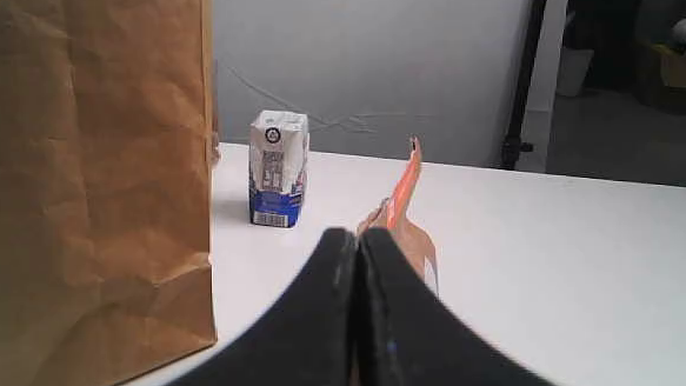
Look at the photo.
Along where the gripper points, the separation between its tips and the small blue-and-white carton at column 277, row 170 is thirty-seven centimetres.
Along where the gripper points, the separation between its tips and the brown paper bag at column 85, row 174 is seventeen centimetres.
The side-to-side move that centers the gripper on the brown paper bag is thirteen centimetres left.
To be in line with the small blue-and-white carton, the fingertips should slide six centimetres left.
